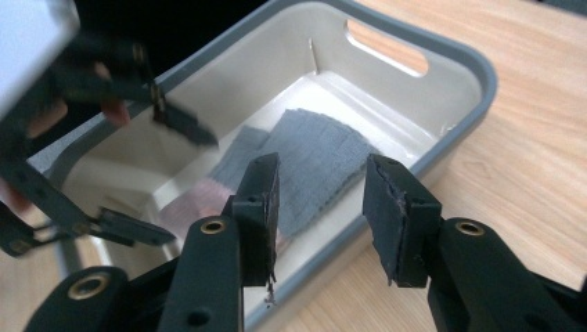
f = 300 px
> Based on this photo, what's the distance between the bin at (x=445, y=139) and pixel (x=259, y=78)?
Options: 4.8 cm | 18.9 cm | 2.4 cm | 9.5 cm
18.9 cm
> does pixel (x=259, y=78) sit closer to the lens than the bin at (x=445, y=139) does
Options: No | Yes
No
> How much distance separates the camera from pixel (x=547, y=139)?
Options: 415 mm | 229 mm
229 mm
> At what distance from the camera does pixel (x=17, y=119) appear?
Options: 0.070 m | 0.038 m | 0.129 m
0.129 m
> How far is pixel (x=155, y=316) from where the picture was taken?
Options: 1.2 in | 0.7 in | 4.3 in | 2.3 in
2.3 in
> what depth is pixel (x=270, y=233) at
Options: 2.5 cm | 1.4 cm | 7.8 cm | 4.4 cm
7.8 cm
